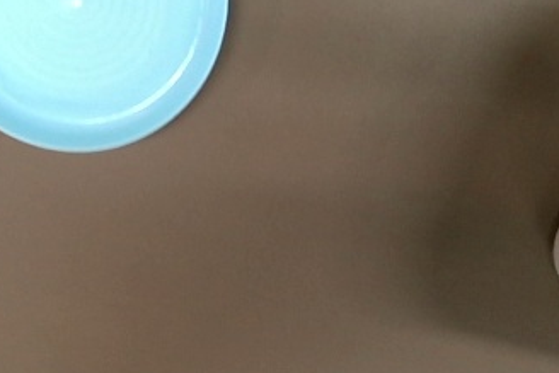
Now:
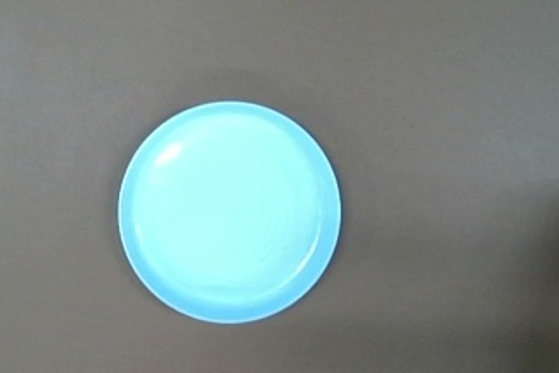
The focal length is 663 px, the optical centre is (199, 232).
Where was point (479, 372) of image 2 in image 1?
[389, 222]
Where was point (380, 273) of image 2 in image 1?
[279, 93]
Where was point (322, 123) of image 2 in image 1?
out of view
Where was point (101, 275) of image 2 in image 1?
out of view
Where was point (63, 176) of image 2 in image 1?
out of view
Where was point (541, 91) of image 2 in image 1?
out of view
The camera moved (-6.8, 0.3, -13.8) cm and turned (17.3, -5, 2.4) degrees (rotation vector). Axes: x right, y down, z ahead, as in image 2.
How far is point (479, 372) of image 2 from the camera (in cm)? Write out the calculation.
Match in image 1: (389, 222)
Lens distortion: small
Without the rotation = (389, 222) rotated by (-17.3, 5, -2.4) degrees = (467, 420)
Shift in y = 420 - 372 = 48 px
Pixels from centre = 420 - 232 = 188 px
Depth = (focal length × move down - pixels from centre × move ahead) / shift = (663 × 0.3 - 188 × (-13.8)) / 48 = (198.9 - (-2594.4)) / 48 = 2793.3 / 48 = 58.2 cm
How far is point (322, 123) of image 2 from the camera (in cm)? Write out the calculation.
Match in image 1: out of view, so can't triangulate
Estimated depth ≈ 56.2 cm
